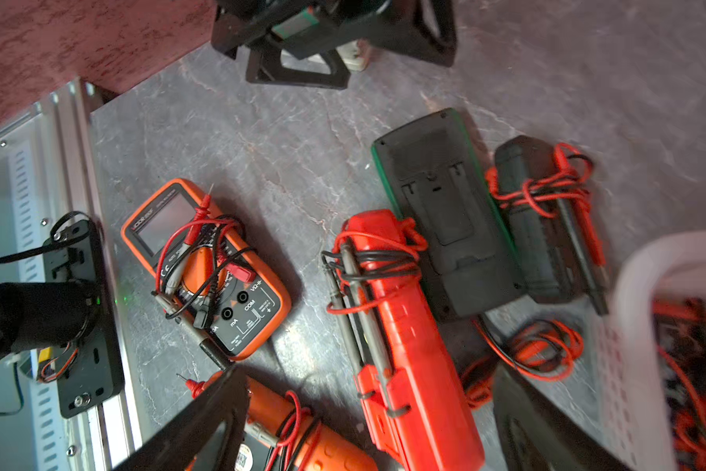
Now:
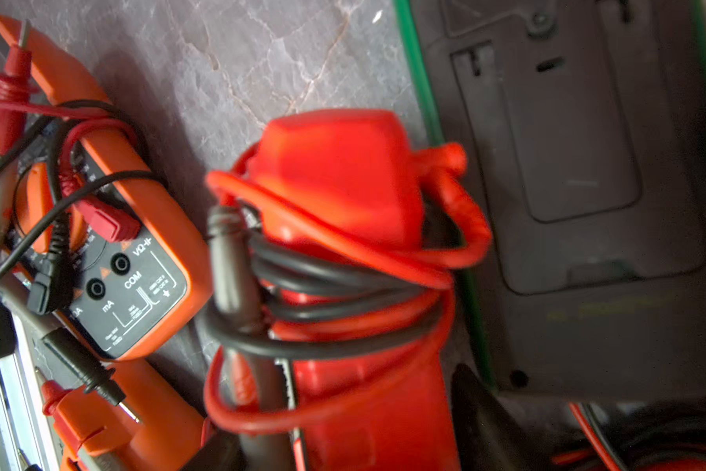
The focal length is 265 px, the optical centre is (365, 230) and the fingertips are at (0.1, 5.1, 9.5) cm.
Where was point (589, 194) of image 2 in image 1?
[457, 233]
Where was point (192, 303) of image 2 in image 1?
[282, 315]
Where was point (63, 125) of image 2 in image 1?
[217, 228]
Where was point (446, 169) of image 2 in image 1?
[409, 225]
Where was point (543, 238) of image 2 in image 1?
[445, 251]
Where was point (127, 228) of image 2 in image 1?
[252, 275]
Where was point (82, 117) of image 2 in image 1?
[225, 222]
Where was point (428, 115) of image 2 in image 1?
[395, 208]
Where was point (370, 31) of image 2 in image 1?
[364, 172]
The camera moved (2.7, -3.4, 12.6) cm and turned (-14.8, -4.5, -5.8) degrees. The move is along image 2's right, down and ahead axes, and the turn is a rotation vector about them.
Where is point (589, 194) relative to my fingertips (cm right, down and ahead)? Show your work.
In image 1: (457, 233)
Lens distortion: small
Corrected for the turn = (457, 233) rotated by (14.8, 4.5, 5.8) degrees = (487, 173)
Disparity in x = 487 − 589 = -102 px
Pixels from centre = 487 − 365 = 122 px
Depth = (focal length × move right − pixels from centre × move ahead) ÷ disparity = (265 × 2.7 − 122 × 12.6) ÷ (-102) = (715.5 − 1537.2) ÷ (-102) = -821.7 ÷ (-102) = 8.1 cm
Right of the camera = (x − centre x) × depth ÷ focal length = (589 − 365) × 8.1 ÷ 265 = 6.8 cm
Down from the camera = (y − centre y) × depth ÷ focal length = (194 − 230) × 8.1 ÷ 265 = -1.1 cm
From the fingertips = (right, down, depth) − fingertips = (6.8, -1.1, 8.1) − (0.1, 5.1, 9.5) = (6.7, -6.2, -1.4) cm
Between the fingers? no
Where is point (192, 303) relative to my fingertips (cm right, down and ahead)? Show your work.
In image 1: (282, 315)
Lens distortion: small
Corrected for the turn = (282, 315) rotated by (14.8, 4.5, 5.8) degrees = (303, 236)
Disparity in x = 303 − 192 = 111 px
Pixels from centre = 303 − 365 = -62 px
Depth = (focal length × move right − pixels from centre × move ahead) ÷ disparity = (265 × 2.7 − (-62) × 12.6) ÷ 111 = (715.5 − (-781.2)) ÷ 111 = 1496.7 ÷ 111 = 13.5 cm
Right of the camera ≈ -8.8 cm
Down from the camera ≈ 3.5 cm
From the fingertips = (right, down, depth) − fingertips = (-8.8, 3.5, 13.5) − (0.1, 5.1, 9.5) = (-8.9, -1.6, 4.0) cm
Between the fingers? no
